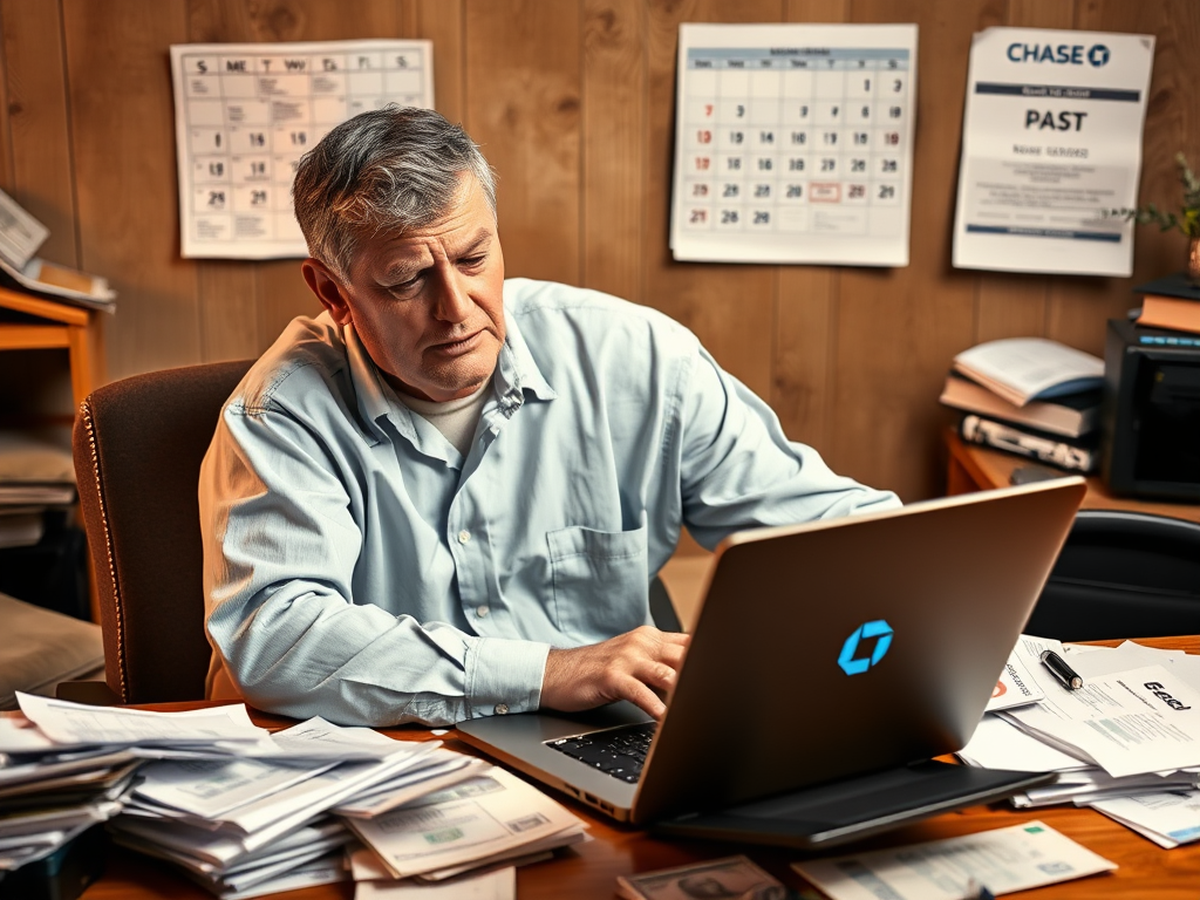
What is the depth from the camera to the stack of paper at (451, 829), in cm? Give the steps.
Edge pixels: (347, 819), (584, 824)
Real span across the view ≈ 18.2 cm
Span in pixels = √((584 − 347)² + (824 − 819)²) = 237 px
Focal length ≈ 1230 px
Depth = focal length × real span ÷ span in pixels = 1230 × 18.2 ÷ 237 = 94.5 cm
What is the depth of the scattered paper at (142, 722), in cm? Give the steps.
Edge pixels: (25, 716), (264, 729)
Real span across the view ≈ 19.0 cm
Span in pixels = √((264 − 25)² + (729 − 716)²) = 239 px
Depth = focal length × real span ÷ span in pixels = 1230 × 19.0 ÷ 239 = 97.8 cm
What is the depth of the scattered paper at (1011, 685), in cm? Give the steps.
Edge pixels: (1014, 650), (1014, 707)
Real span across the view ≈ 5.6 cm
Span in pixels = 707 − 650 = 57 px
Depth = focal length × real span ÷ span in pixels = 1230 × 5.6 ÷ 57 = 120.8 cm
